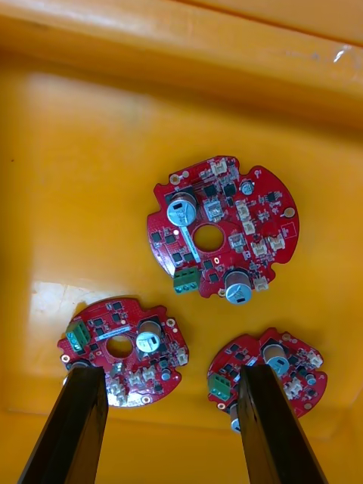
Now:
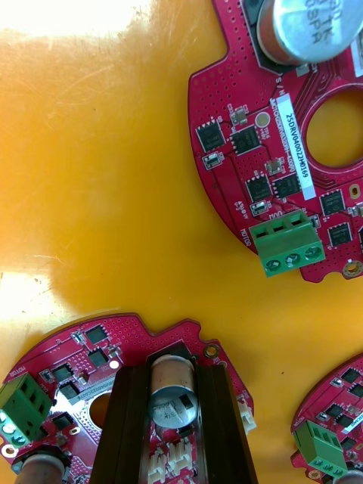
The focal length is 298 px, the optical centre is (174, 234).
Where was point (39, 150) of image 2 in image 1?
[88, 238]
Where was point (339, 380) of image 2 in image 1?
[229, 350]
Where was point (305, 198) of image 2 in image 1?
[196, 262]
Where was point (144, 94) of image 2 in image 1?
[130, 220]
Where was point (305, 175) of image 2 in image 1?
[195, 253]
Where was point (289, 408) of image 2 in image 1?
[205, 365]
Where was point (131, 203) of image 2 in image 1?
[124, 259]
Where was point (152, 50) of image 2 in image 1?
[133, 206]
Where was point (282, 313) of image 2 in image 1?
[195, 311]
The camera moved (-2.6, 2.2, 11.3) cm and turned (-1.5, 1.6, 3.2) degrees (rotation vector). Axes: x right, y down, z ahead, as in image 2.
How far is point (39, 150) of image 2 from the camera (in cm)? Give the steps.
Match in image 1: (88, 238)
Lens distortion: small
Corrected for the turn = (88, 238) rotated by (1.5, -1.6, -3.2) degrees = (79, 235)
Disparity in y = 235 - 150 = 85 px
Pixels from centre = 235 - 234 = 1 px
Depth = (focal length · move down - pixels from centre · move ahead) / disparity = (298 · 2.2 - 1 · 11.3) / 85 = (655.6 - 11.3) / 85 = 644.3 / 85 = 7.6 cm
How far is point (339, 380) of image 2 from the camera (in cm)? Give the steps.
Match in image 1: (229, 350)
Lens distortion: small
Corrected for the turn = (229, 350) rotated by (1.5, -1.6, -3.2) degrees = (226, 338)
Disparity in x = 226 - 339 = -113 px
Pixels from centre = 226 - 174 = 52 px
Depth = (focal length · move right - pixels from centre · move ahead) / disparity = (298 · (-2.6) - 52 · 11.3) / (-113) = (-774.8 - 587.6) / (-113) = -1362.4 / (-113) = 12.1 cm
